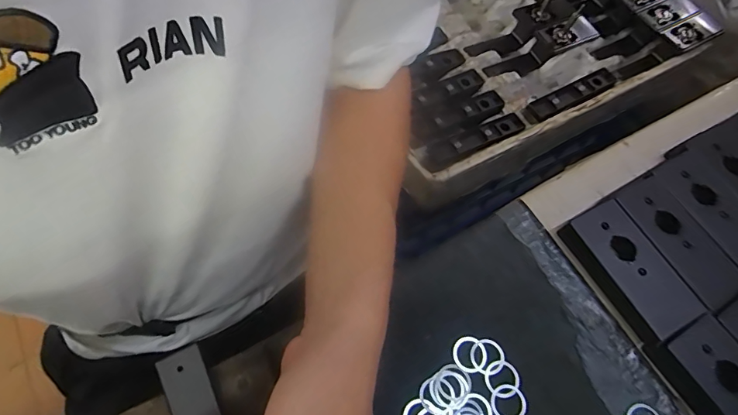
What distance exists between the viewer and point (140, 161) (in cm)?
23.6

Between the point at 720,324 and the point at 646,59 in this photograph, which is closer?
the point at 720,324

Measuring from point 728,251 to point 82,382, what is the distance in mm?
614

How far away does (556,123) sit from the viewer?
60.1 centimetres

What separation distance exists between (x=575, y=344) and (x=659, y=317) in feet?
0.201

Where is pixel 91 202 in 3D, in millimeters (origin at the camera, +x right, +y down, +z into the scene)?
(-148, -3, 235)

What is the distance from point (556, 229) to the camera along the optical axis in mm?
376

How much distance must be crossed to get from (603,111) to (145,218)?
0.651 m

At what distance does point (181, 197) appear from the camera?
27.5 centimetres

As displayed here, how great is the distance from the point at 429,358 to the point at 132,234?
0.221 metres

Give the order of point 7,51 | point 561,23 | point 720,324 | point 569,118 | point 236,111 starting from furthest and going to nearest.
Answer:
point 561,23 > point 569,118 > point 720,324 > point 236,111 > point 7,51

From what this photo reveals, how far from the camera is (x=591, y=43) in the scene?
71.2 centimetres

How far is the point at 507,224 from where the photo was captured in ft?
1.244

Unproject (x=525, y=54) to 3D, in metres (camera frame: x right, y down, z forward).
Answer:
(0.252, -0.245, 0.707)

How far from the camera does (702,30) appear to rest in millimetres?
674

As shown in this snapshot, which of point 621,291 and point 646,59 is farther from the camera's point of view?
point 646,59

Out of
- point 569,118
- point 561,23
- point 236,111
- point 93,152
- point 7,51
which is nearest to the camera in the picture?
point 7,51

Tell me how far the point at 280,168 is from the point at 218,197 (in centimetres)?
4.6

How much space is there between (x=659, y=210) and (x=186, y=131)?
1.189 feet

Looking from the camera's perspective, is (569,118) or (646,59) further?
(646,59)

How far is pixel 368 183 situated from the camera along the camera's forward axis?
305 millimetres

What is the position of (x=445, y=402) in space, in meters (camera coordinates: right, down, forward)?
(0.055, 0.140, 0.316)

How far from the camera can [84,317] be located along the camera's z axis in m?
0.329
